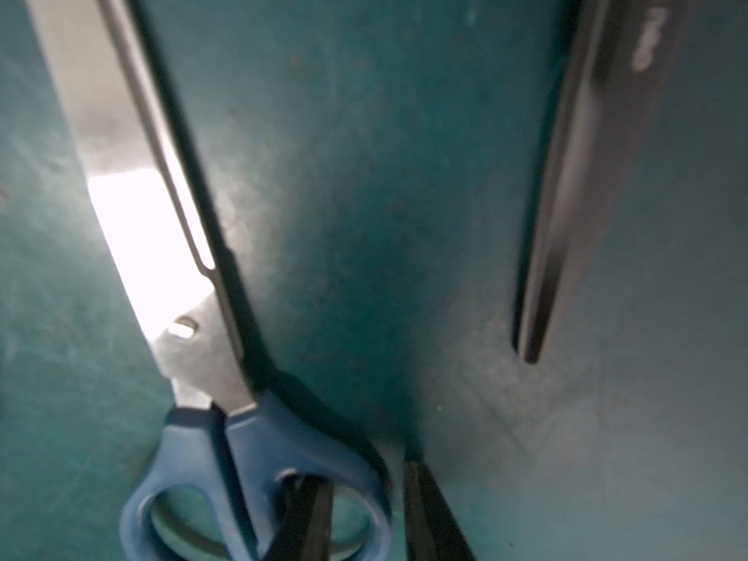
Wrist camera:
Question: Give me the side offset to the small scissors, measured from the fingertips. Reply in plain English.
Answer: For the small scissors: 1.0 in left.

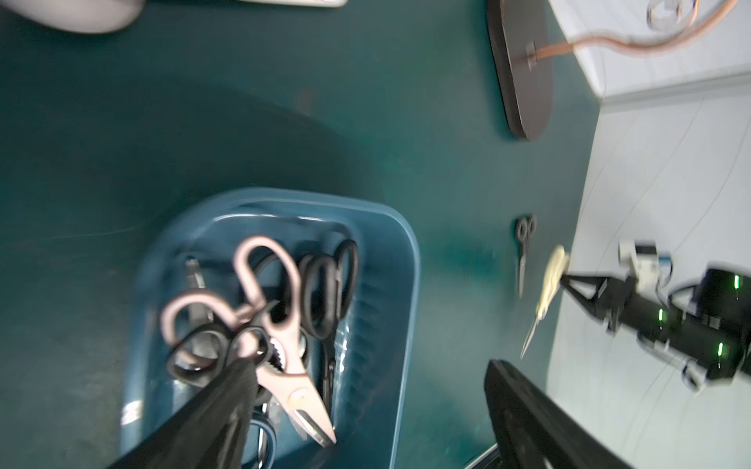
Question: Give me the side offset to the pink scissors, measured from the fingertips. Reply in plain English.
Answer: For the pink scissors: 2.3 in left.

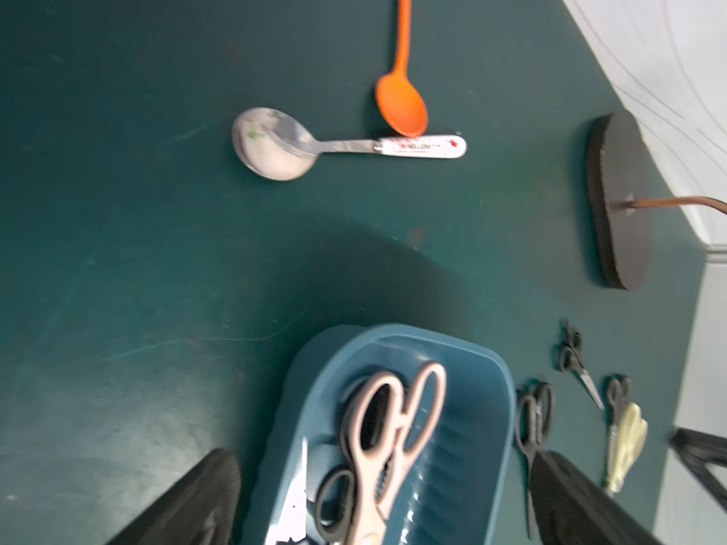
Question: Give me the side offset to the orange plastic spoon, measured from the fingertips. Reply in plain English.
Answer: For the orange plastic spoon: 0.4 in right.

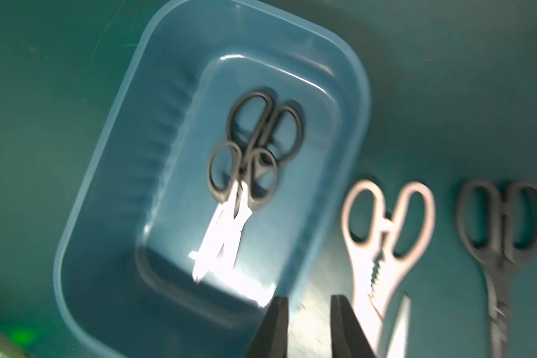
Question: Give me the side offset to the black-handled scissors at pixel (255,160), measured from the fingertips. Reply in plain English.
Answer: For the black-handled scissors at pixel (255,160): 1.5 in left.

